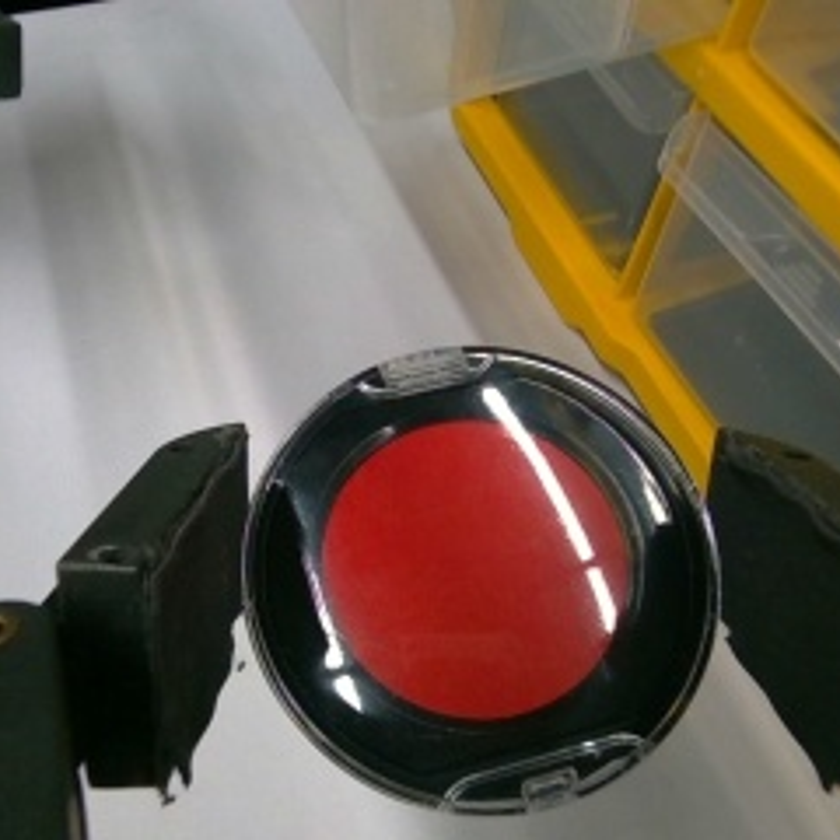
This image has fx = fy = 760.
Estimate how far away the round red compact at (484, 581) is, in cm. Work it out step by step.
Physical size ≈ 5.1 cm
Endpoints: (246, 581), (715, 581)
Size in the image = 715 - 246 = 469 px
Depth = focal length × physical size / size in the image = 760 × 5.1 / 469 = 8.3 cm
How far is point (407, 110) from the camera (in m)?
0.177
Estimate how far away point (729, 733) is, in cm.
21.9
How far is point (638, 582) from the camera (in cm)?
8.0
